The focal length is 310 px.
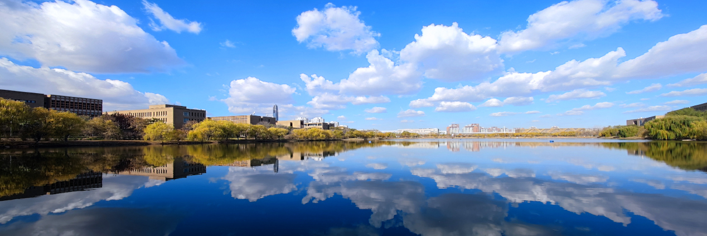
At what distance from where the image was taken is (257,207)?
32.9 feet

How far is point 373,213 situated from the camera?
363 inches

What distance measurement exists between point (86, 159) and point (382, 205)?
29794mm

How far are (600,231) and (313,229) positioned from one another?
276 inches

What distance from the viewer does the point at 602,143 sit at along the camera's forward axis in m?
68.6

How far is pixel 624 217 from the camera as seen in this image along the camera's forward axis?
8.63 m

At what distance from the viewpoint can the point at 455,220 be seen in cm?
839

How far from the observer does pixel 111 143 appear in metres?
56.9

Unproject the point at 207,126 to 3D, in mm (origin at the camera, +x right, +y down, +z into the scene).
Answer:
(-32674, 2031, 70260)

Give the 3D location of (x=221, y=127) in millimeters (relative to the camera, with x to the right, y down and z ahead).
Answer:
(-30946, 2249, 73227)

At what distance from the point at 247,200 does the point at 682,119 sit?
9466 cm

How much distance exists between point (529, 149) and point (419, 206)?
141 feet

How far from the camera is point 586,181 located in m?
14.7

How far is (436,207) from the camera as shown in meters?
9.77

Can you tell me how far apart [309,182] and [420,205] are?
21.8 ft

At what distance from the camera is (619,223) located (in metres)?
8.06

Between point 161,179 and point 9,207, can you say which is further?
point 161,179

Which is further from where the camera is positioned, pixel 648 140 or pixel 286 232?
pixel 648 140

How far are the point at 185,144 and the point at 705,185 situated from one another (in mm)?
73376

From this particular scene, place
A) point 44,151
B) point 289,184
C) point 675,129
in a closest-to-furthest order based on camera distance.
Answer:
point 289,184, point 44,151, point 675,129

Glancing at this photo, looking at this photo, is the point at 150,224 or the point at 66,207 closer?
the point at 150,224

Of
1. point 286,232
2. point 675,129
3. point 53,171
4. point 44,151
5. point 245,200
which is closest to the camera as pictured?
point 286,232

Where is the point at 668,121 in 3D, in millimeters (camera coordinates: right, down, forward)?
(71440, 781, 68762)
